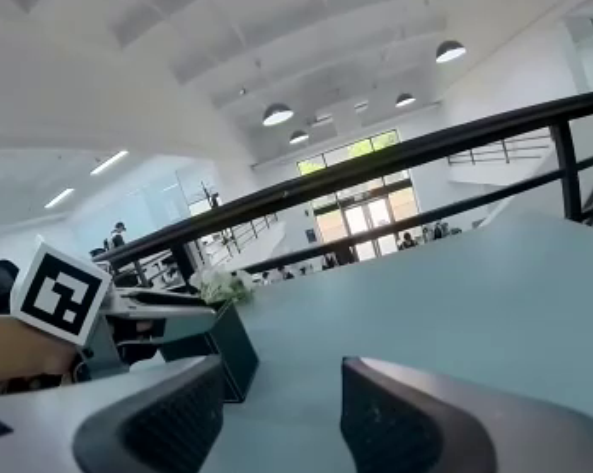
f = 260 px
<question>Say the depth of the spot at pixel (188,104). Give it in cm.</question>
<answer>I'd say 433 centimetres.</answer>
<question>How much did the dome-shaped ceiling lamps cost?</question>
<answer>Can't tell from the photo.</answer>
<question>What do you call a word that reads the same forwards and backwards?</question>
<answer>A word that reads the same in both directions is called a palindrome.</answer>
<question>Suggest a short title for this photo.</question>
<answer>Tilted View Through a Gripper</answer>
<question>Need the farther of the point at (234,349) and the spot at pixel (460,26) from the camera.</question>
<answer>The spot at pixel (460,26) is the more distant one.</answer>
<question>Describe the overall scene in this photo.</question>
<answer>The view is tilted and looks past two dark gripper fingers across a pale blue-green surface toward a black railing. Beyond it is a bright, white-walled interior with a high ceiling, hanging lamps, tall windows and some people in the distance. On the left, a white cube with a black square marker sits near a dark box and some greenery.</answer>
